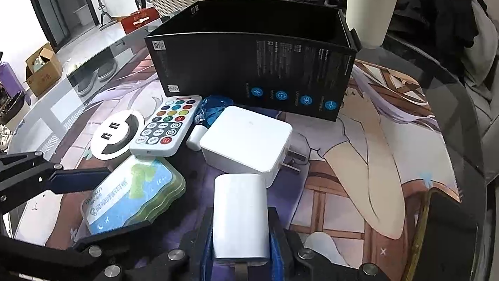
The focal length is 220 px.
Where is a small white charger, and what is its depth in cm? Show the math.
Position in the image: (240, 199)
Edges: (212, 221), (268, 218)
Apparent span = sqrt((268 - 212)^2 + (221 - 218)^2) = 56 px
True span: about 2.6 cm
Depth = focal length * true span / apparent span = 220 * 2.6 / 56 = 10.2 cm
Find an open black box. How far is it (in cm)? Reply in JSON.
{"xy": [254, 66], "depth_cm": 15.9}
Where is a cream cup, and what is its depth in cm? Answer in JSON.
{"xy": [370, 6], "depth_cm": 20.7}
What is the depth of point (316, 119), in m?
0.183
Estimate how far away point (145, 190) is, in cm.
13.4
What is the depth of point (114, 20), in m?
2.008
